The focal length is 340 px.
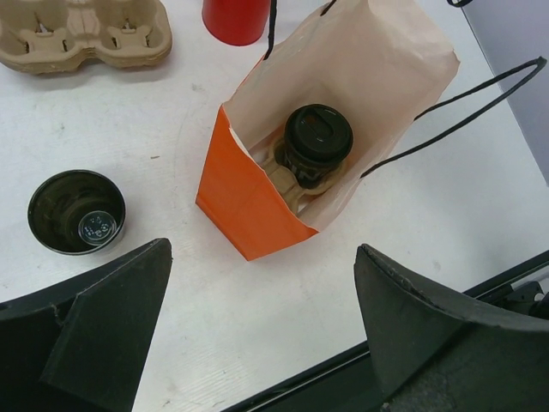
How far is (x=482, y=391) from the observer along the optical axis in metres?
0.061

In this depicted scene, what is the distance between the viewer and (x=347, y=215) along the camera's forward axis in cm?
53.1

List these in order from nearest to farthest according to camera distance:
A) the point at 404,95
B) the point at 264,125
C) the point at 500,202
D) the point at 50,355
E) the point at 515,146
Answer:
the point at 50,355 < the point at 404,95 < the point at 264,125 < the point at 500,202 < the point at 515,146

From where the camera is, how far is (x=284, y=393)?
1.452 ft

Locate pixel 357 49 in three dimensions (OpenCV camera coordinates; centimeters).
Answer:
(9.2, -17.4, 36.3)

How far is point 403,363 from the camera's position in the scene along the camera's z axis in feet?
0.300

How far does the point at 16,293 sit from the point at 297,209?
0.359 metres

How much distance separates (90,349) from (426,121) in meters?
0.664

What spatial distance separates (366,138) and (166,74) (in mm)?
310

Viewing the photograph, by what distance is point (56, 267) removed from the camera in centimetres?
40.6

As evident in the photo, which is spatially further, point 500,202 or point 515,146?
point 515,146

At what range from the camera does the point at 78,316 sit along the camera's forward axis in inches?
3.17

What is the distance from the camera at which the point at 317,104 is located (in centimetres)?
42.9

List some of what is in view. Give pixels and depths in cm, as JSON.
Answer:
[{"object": "orange paper bag", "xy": [244, 207], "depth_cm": 30.5}]

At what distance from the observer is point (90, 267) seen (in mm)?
417

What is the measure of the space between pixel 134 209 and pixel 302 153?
233 millimetres

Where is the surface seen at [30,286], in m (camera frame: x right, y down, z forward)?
(-0.287, 0.090, 0.394)

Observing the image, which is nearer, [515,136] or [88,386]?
[88,386]
